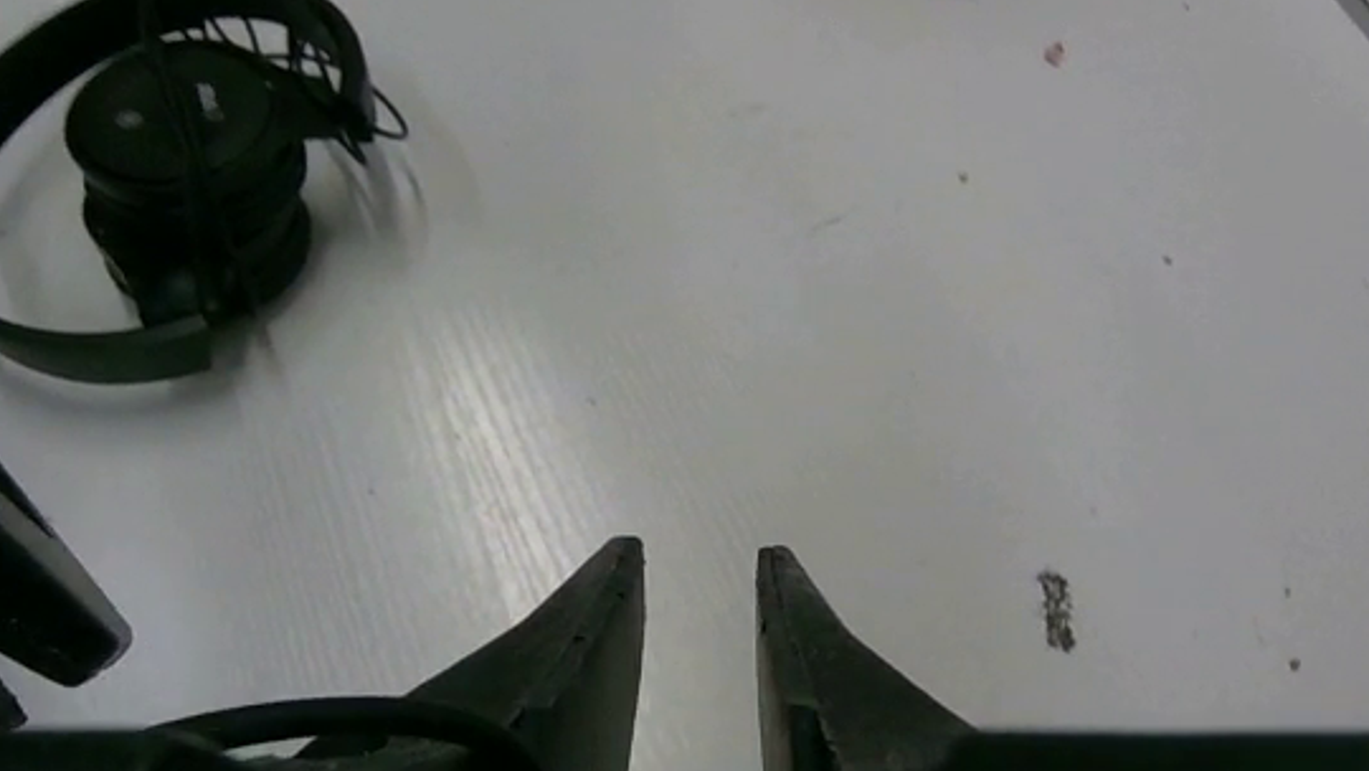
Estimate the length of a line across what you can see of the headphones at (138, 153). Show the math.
Actual span ≈ 12.1 cm
Edge pixels: (14, 43), (288, 285)
Span in pixels = √((288 − 14)² + (285 − 43)²) = 366 px
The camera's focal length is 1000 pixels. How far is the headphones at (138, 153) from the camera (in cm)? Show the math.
Depth = focal length × actual span / span in pixels = 1000 × 12.1 / 366 = 33.1 cm
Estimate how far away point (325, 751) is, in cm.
7.4
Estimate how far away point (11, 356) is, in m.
0.315
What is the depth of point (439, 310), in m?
0.365
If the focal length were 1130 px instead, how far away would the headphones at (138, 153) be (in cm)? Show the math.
Depth = focal length × actual span / span in pixels = 1130 × 12.1 / 366 = 37.4 cm
